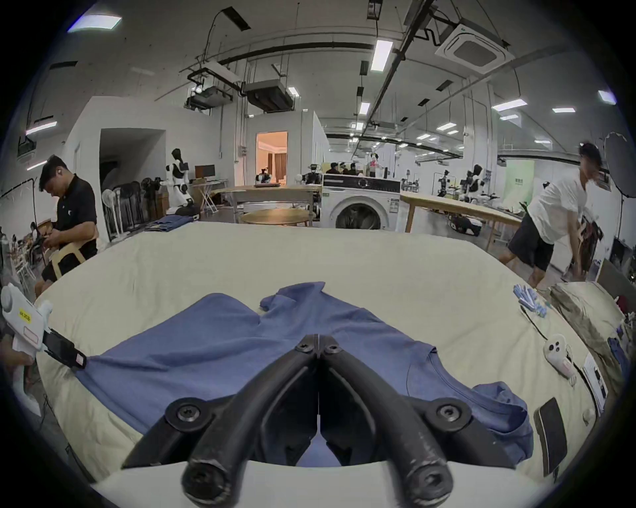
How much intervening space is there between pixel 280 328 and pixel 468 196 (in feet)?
14.93

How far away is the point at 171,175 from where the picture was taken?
2.64 meters

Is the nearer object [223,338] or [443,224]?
[223,338]

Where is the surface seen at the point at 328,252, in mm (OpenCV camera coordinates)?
(36, -7, 656)

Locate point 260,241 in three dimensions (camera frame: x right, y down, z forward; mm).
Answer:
(-234, -51, 737)

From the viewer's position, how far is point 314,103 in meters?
6.68

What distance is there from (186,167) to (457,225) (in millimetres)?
5690

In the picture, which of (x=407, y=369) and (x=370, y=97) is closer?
(x=407, y=369)

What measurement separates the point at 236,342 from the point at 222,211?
4849 millimetres

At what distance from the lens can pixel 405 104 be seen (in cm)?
603.6

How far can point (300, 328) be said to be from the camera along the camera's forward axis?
304mm

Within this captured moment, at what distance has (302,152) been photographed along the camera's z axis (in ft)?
18.16

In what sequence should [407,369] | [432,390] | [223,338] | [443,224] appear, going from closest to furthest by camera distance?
1. [432,390]
2. [407,369]
3. [223,338]
4. [443,224]

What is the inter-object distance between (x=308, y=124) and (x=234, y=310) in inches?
252.85

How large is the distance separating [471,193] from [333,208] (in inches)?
143.90

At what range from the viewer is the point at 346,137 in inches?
275.83

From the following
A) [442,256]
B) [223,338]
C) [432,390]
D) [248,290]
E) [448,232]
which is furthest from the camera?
[448,232]

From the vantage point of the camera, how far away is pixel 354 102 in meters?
6.32

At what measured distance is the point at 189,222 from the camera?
3.309 feet

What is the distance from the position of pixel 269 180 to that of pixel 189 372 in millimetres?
3695

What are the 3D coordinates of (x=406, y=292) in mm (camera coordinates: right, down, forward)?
(221, 95, 432)

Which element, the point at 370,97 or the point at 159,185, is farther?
the point at 370,97

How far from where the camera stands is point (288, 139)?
5378 millimetres
